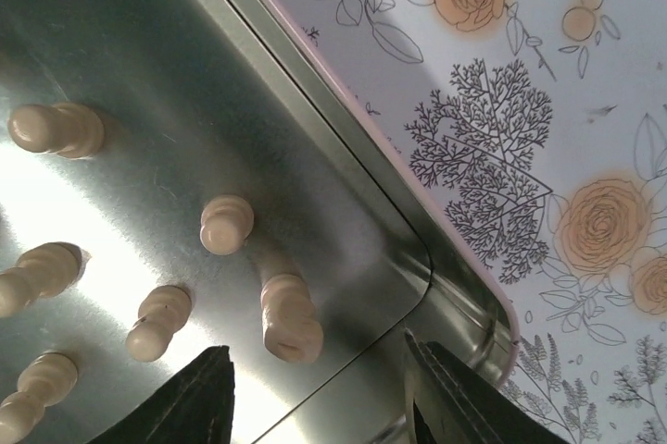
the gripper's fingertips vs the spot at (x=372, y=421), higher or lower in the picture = higher
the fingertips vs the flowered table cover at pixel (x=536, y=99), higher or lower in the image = lower
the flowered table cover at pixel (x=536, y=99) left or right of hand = right
